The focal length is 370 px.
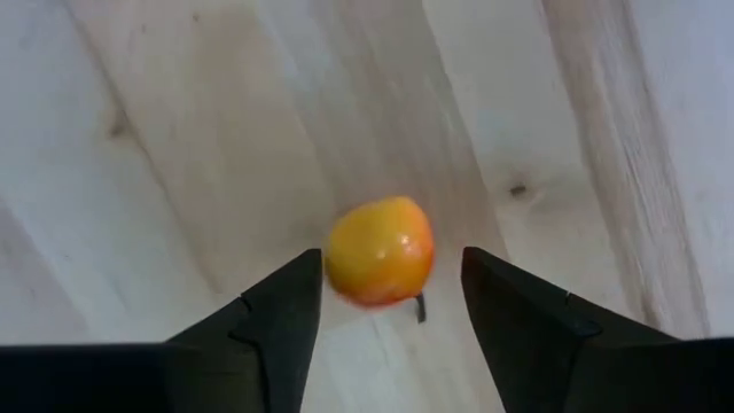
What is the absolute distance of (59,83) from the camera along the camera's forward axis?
10.3 cm

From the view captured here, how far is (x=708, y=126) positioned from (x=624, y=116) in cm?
2.7

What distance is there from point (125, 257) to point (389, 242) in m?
0.08

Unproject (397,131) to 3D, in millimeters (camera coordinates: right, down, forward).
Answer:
(9, -22, 110)

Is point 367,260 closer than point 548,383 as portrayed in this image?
No

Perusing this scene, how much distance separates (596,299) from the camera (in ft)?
0.41

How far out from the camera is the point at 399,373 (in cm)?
12.7

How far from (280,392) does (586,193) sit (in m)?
0.10

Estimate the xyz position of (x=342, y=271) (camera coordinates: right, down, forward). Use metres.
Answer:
(-0.006, 0.018, 0.101)

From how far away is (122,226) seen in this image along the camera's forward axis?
113 mm

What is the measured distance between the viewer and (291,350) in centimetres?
7.6

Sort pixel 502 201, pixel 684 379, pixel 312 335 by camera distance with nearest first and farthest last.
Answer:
pixel 684 379 < pixel 312 335 < pixel 502 201

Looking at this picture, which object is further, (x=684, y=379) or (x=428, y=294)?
(x=428, y=294)

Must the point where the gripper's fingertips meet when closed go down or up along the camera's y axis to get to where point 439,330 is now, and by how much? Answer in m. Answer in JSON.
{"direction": "down", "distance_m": 0.023}

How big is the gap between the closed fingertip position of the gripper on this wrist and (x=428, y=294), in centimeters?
1.9

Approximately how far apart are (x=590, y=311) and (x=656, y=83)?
0.08m

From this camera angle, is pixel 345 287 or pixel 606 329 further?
pixel 345 287

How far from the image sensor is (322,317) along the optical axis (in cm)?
12.2

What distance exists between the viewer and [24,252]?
0.11 metres

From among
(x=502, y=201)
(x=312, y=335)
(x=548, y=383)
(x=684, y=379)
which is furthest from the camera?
(x=502, y=201)

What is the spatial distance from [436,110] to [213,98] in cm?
6.4

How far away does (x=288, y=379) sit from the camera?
74 mm

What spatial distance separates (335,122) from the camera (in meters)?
0.11

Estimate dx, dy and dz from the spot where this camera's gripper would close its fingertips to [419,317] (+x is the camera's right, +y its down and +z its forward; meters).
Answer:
(0.007, 0.018, 0.014)

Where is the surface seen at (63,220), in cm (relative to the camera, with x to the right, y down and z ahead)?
(-9.1, 0.5, 11.1)

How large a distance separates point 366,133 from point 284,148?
0.02 m

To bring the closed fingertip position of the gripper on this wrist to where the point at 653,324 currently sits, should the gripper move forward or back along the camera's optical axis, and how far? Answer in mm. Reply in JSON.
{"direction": "forward", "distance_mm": 18}
